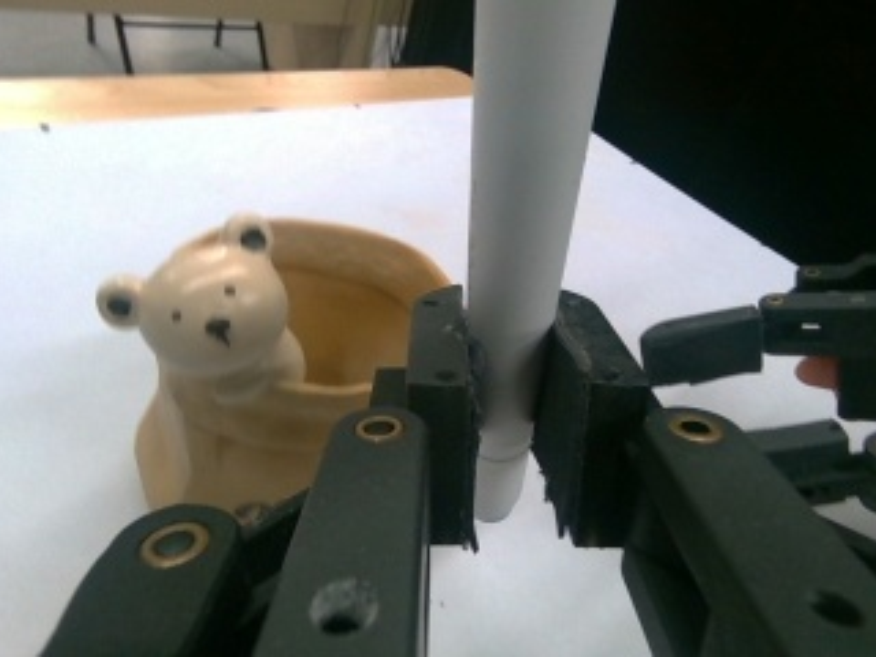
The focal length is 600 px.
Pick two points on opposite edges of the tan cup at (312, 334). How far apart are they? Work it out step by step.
True span ≈ 9.6 cm
Edges: (139, 421), (438, 272)
Span in pixels = √((438 − 139)² + (421 − 272)²) = 334 px
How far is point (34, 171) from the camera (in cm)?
28.2
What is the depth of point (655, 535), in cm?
7.4
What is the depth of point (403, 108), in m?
0.45
